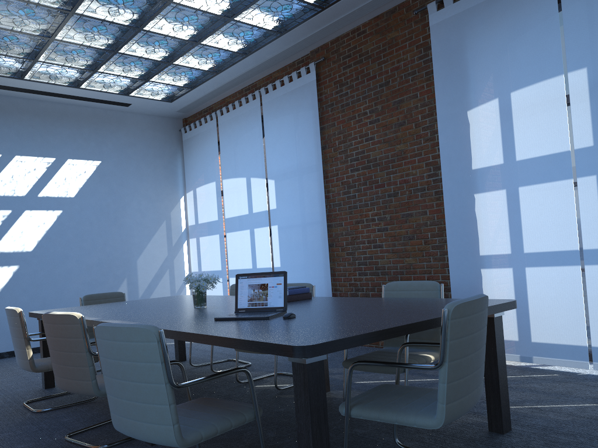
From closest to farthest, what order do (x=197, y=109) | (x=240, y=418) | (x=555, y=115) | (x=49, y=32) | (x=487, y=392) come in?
1. (x=240, y=418)
2. (x=487, y=392)
3. (x=555, y=115)
4. (x=49, y=32)
5. (x=197, y=109)

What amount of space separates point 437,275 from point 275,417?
267 centimetres

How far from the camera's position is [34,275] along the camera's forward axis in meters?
8.07

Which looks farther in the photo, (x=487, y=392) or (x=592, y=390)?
(x=592, y=390)

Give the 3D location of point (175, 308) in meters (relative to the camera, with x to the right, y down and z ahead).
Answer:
(-1.09, 0.56, 4.55)

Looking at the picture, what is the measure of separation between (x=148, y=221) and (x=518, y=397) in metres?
7.15

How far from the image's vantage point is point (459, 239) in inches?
211

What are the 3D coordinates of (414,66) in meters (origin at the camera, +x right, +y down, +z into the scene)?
(1.29, -2.00, 5.81)

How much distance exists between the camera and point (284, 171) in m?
7.51

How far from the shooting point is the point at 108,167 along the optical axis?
8940mm

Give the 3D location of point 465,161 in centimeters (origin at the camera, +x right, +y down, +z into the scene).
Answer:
(170, -85, 528)

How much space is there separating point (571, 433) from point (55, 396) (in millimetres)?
4431

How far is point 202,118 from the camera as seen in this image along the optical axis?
30.1ft

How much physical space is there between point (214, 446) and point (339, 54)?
515 centimetres

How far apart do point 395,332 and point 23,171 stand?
752 centimetres

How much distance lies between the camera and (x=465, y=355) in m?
2.41

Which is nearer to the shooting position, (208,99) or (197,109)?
(208,99)

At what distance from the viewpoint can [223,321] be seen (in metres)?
3.20

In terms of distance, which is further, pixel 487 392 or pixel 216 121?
pixel 216 121

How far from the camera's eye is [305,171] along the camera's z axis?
23.5 feet

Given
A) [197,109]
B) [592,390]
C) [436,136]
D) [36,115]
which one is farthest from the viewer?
[197,109]

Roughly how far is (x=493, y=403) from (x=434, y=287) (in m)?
1.00

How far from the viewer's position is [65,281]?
835 cm
